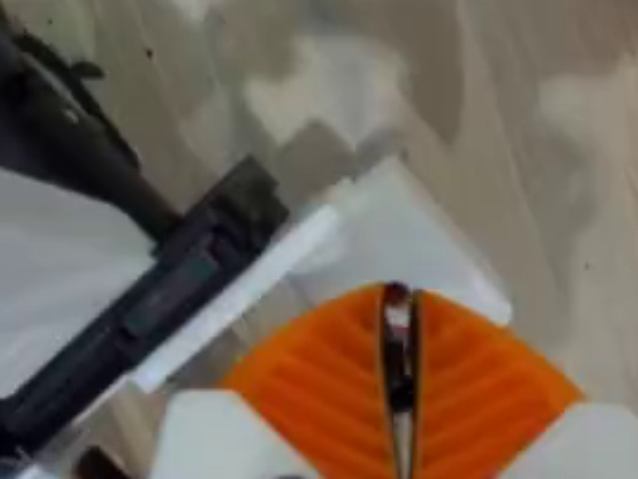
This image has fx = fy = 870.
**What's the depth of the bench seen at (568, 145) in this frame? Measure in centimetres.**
39.1 centimetres.

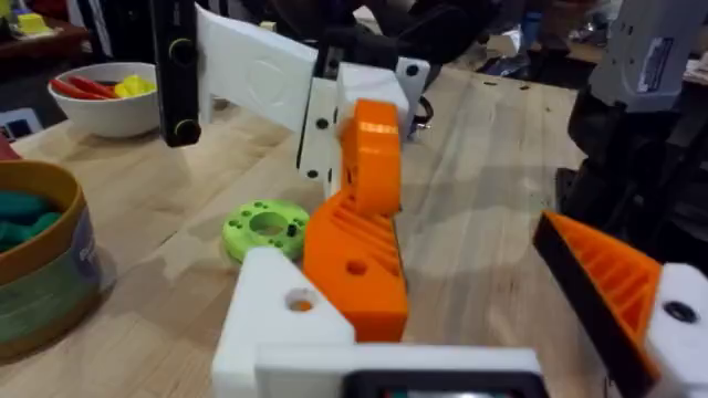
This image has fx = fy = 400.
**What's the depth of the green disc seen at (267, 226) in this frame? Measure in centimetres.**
42.9 centimetres.

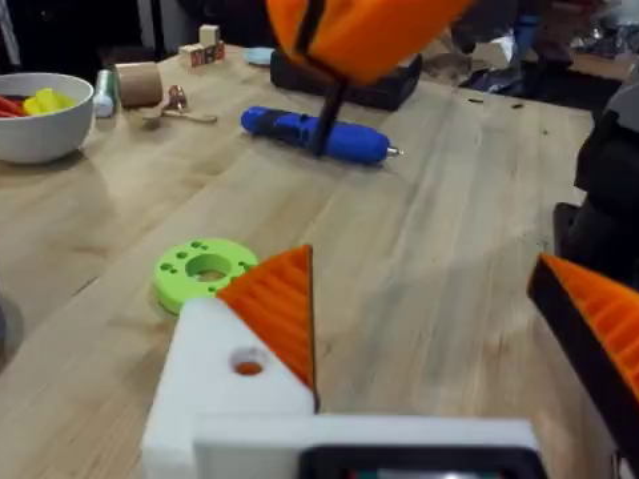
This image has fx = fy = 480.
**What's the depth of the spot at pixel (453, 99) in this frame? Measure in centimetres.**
86.8 centimetres.

